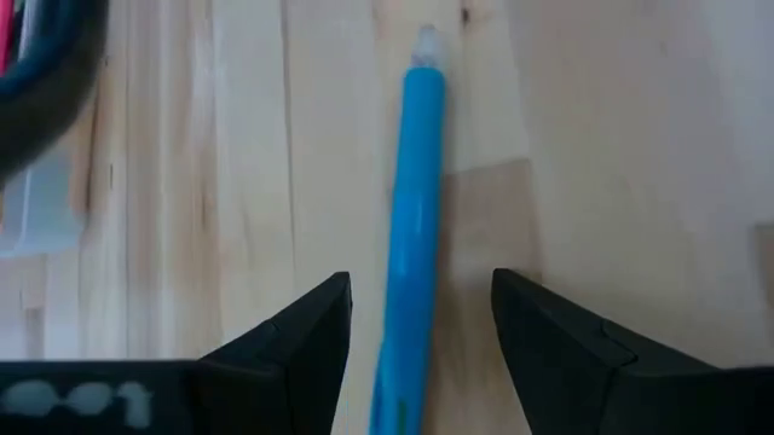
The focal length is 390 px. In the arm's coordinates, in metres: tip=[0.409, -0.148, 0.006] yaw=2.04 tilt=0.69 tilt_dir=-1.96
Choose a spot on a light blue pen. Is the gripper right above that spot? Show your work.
Light blue pen: at (404, 354)
Spot straight below the gripper: (427, 289)
Error right in the picture ≈ -0.007 m
Error up in the picture ≈ -0.019 m
Picture right, in the arm's axes = (cos(yaw), sin(yaw)) = (cos(2.04), sin(2.04)) = (-0.452, 0.892)
Picture up, in the arm's axes = (-sin(yaw), cos(yaw)) = (-0.892, -0.452)
Move = error right × picture right + error up × picture up = -0.007 × (-0.452, 0.892) + (-0.019) × (-0.892, -0.452) = (0.020, 0.002) m
Target = tip + move = (0.409, -0.148) + (0.020, 0.002) = (0.429, -0.146) m
Distance to move = √(0.020² + 0.002²) = 0.02010 m
Lined up (within 0.02 m)? 0.02010 ≥ 0.02, so no
